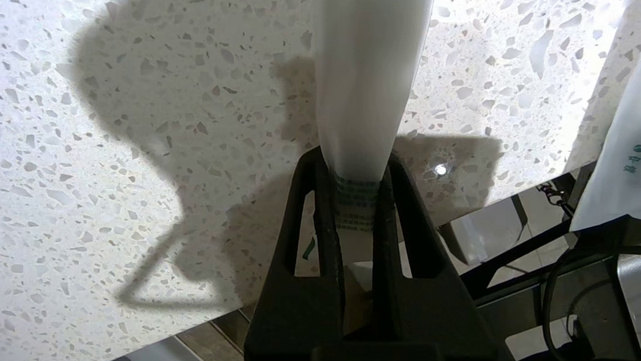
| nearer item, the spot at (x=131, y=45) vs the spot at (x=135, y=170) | The spot at (x=131, y=45). |
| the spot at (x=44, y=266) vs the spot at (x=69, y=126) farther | The spot at (x=44, y=266). |
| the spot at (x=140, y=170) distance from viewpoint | 14 centimeters. |
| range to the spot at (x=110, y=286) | 17 centimeters. |
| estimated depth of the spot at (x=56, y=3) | 11 centimeters. |
